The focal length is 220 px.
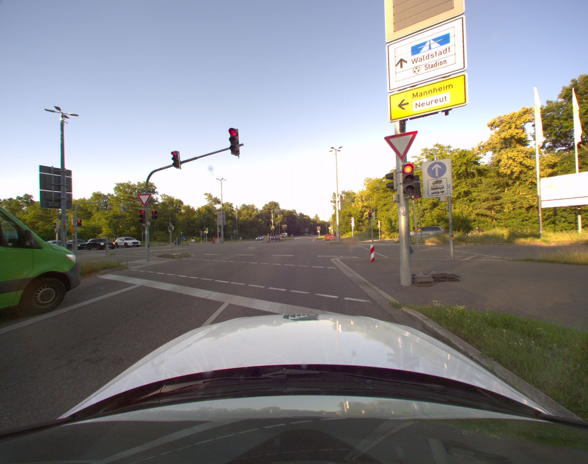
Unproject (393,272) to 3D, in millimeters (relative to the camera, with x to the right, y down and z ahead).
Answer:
(3245, 1415, 7465)

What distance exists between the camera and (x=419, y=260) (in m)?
9.82

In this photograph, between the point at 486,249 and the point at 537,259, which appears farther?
the point at 486,249

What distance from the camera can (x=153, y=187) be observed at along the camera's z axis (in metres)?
72.9

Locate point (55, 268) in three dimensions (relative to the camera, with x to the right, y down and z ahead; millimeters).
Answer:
(-5024, 780, 4547)

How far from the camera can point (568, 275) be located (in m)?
5.88

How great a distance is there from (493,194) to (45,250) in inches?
2057

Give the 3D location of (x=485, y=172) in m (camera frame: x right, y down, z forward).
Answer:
(34.30, -10.61, 40.25)

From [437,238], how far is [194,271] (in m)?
17.6

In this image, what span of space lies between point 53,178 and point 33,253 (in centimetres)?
2698

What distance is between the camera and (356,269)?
333 inches

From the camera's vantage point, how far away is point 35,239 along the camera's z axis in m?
4.14

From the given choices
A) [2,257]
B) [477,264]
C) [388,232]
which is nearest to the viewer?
[2,257]

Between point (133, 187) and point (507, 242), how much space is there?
271 feet

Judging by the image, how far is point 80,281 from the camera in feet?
17.0

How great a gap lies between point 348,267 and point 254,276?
12.3 feet

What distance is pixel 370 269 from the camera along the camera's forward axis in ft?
27.2

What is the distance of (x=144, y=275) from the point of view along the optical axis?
832cm

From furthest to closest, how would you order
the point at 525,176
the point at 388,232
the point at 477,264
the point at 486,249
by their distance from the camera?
the point at 388,232 > the point at 525,176 > the point at 486,249 > the point at 477,264

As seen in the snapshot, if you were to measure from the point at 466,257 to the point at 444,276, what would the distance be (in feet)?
19.9

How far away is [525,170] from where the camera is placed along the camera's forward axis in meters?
32.1

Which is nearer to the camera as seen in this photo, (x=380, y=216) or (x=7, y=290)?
(x=7, y=290)

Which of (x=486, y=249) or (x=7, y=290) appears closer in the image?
(x=7, y=290)
